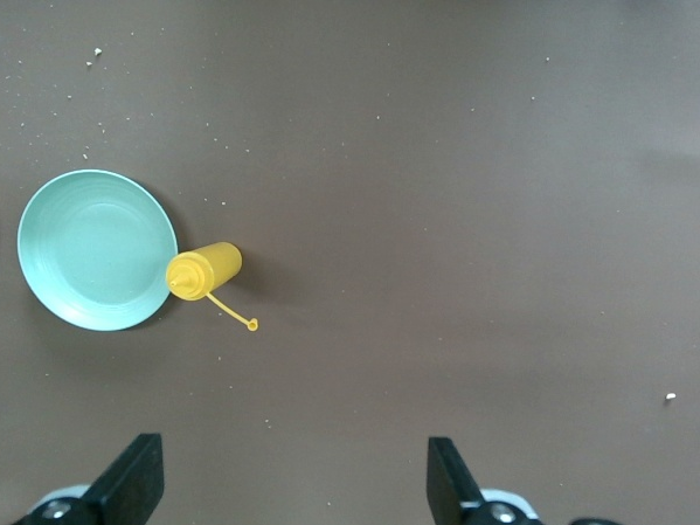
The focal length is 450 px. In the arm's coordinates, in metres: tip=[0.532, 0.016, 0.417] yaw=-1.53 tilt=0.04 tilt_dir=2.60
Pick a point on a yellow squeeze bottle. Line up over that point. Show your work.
Yellow squeeze bottle: at (202, 269)
Spot straight below the gripper: (324, 280)
Error right in the picture ≈ -0.112 m
Error up in the picture ≈ 0.034 m
Picture right, in the arm's axes = (cos(yaw), sin(yaw)) = (cos(-1.53), sin(-1.53)) = (0.041, -0.999)
Picture up, in the arm's axes = (-sin(yaw), cos(yaw)) = (0.999, 0.041)
Move = error right · picture right + error up · picture up = -0.112 · (0.041, -0.999) + 0.034 · (0.999, 0.041) = (0.029, 0.113) m
New position = tip + move = (0.532, 0.016) + (0.029, 0.113) = (0.561, 0.129) m
Length of the move = √(0.029² + 0.113²) = 0.117 m
Lined up to begin with (within 0.02 m)? 0.117 ≥ 0.02, so no
